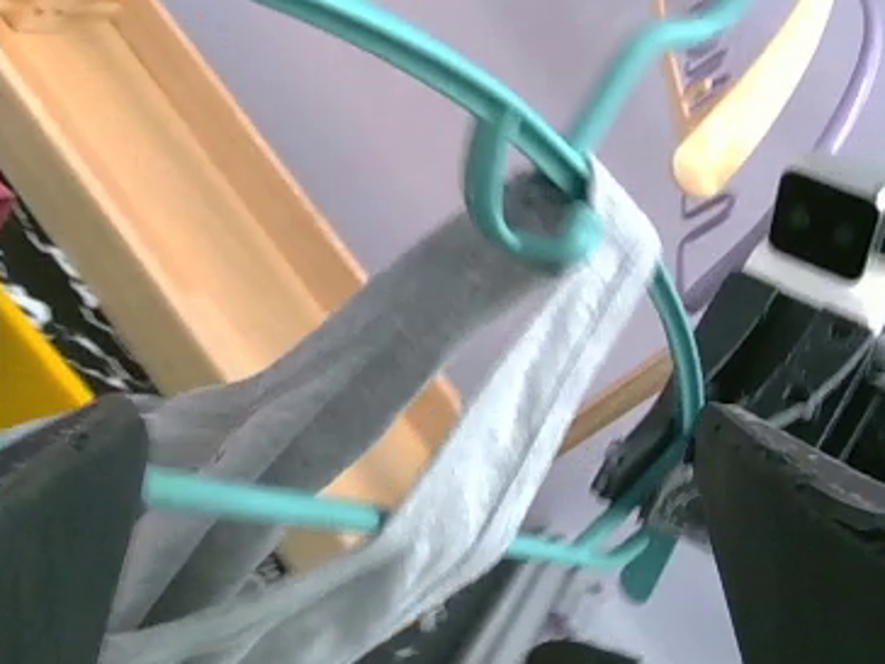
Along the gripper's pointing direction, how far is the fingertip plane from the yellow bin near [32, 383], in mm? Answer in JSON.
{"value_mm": 218}
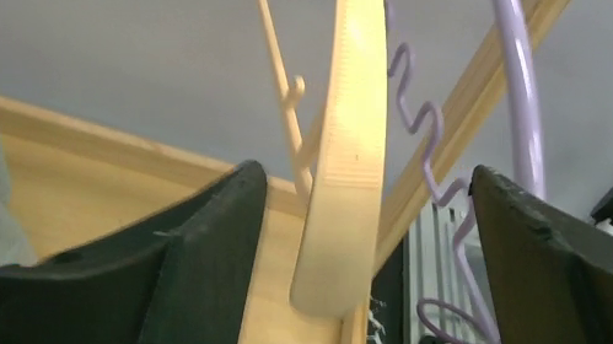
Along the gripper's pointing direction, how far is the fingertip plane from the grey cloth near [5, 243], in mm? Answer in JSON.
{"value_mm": 85}
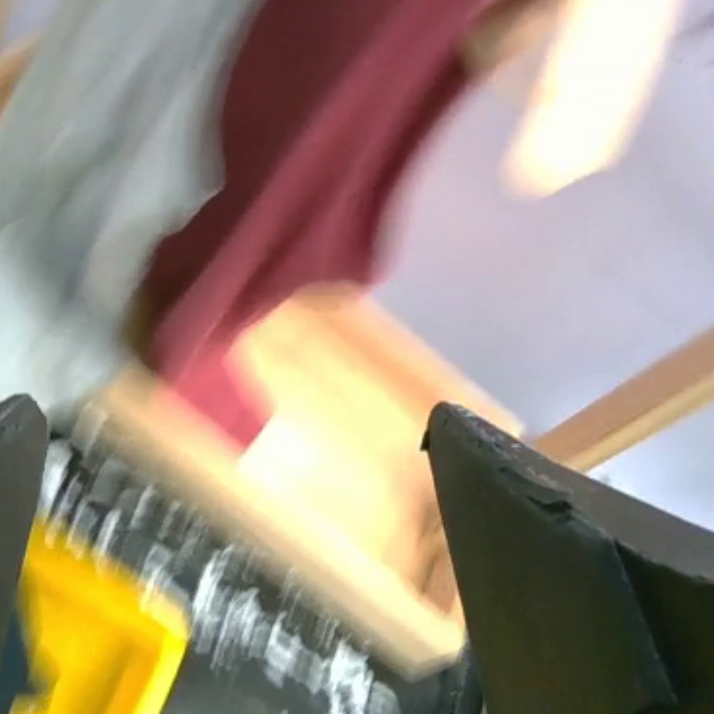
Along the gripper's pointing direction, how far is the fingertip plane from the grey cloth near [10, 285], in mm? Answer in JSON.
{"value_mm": 261}
